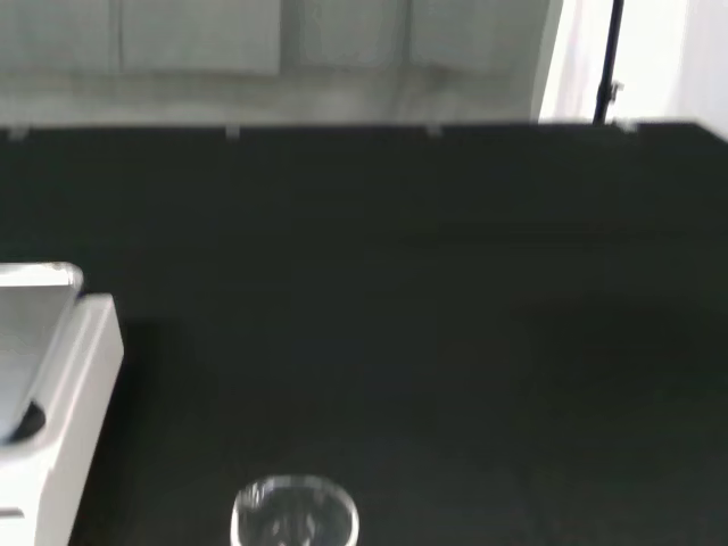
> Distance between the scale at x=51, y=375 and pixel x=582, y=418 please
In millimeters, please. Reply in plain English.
Roughly 329 mm.
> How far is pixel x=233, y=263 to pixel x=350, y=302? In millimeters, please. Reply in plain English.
Estimated: 118 mm.
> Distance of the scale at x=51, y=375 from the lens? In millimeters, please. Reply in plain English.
I'd estimate 391 mm.
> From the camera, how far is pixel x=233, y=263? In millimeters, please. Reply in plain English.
Pixel x=233, y=263 sits about 613 mm away.
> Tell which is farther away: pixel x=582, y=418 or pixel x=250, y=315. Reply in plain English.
Pixel x=250, y=315 is more distant.
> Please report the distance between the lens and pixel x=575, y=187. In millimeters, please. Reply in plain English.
786 mm or so.
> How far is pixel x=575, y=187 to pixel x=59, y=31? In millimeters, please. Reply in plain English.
775 mm
